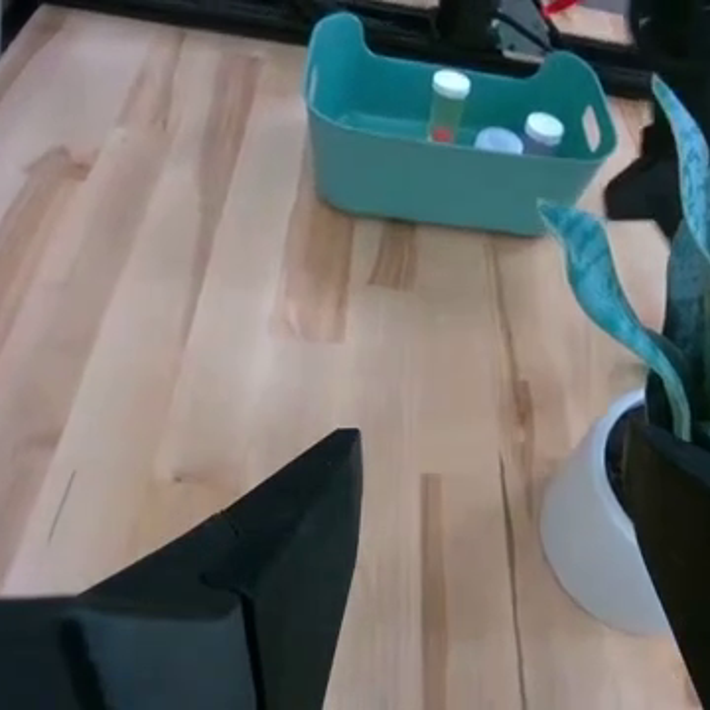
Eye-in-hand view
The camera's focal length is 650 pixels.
How much lateral travel brings the tool tip in line with the white cap near (x=452, y=85)?

0.7 cm left

how far in front of the tool tip is the white cap near (x=452, y=85), along the approach

40.0 cm

To aim straight at the white cap near (x=452, y=85), how far up or down in the gripper's frame should the gripper travel?

7.0 cm up

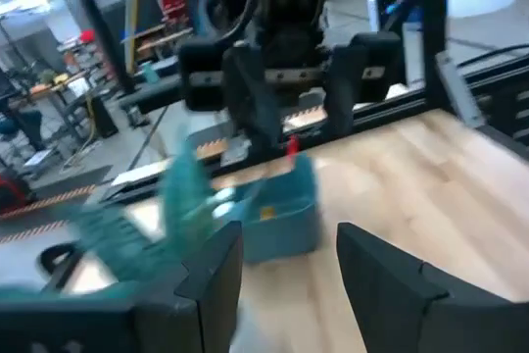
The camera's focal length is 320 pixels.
how far in front of the tool tip is the teal bin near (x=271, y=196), along the approach

37.5 cm

